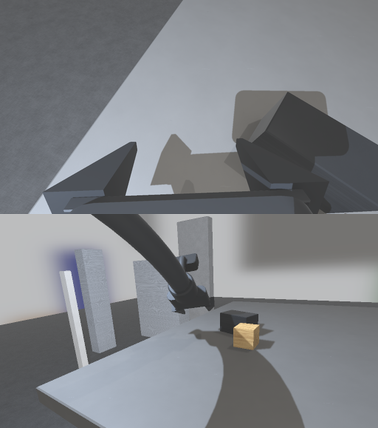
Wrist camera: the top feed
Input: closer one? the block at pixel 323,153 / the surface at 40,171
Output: the block at pixel 323,153
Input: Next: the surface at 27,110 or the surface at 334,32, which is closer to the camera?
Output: the surface at 334,32
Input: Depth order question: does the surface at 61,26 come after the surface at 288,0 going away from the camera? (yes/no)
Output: yes
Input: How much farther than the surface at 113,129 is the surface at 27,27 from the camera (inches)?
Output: 36.6 inches
